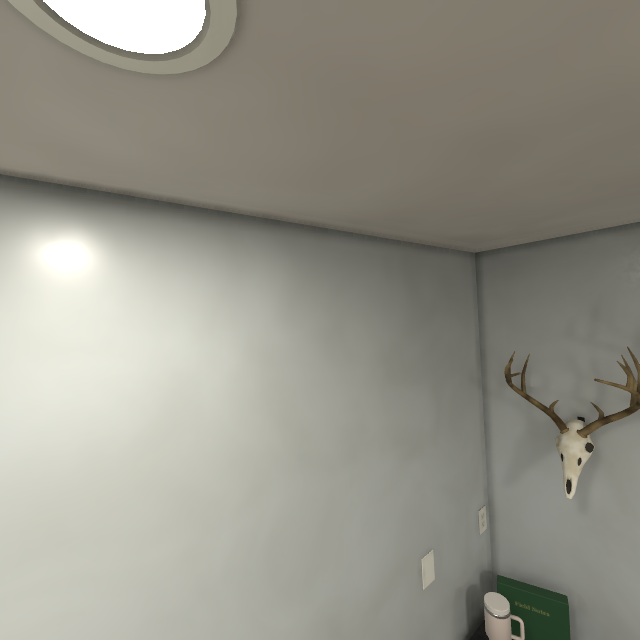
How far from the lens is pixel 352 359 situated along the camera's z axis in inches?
42.85

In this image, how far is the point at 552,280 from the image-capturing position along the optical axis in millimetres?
1394

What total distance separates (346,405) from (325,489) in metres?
0.253

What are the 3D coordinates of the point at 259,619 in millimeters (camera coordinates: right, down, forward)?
(-154, 762, 851)

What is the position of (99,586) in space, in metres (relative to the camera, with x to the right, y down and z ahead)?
(-0.423, 0.511, 0.642)

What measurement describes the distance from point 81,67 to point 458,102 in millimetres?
446

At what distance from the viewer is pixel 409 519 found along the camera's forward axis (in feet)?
4.099

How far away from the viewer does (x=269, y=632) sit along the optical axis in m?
0.868

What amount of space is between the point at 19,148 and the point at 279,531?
97.3 centimetres

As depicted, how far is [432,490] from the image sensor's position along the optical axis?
53.11 inches

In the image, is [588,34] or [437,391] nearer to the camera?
[588,34]

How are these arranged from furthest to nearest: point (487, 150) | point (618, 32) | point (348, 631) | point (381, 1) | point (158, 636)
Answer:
point (348, 631) > point (158, 636) > point (487, 150) > point (618, 32) > point (381, 1)

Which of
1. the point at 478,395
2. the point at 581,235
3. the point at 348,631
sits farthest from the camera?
the point at 478,395

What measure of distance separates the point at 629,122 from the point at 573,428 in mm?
1141

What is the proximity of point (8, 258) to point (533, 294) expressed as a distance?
5.585 feet

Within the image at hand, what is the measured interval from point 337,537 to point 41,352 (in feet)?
3.032

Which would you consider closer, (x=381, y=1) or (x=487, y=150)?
(x=381, y=1)

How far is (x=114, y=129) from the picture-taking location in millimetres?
463

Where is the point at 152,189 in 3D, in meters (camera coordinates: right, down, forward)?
(-0.336, -0.262, 0.672)

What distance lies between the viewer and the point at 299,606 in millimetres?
929

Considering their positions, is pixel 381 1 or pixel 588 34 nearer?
pixel 381 1

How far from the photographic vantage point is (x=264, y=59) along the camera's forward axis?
1.163ft

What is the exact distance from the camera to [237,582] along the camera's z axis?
81.7 cm
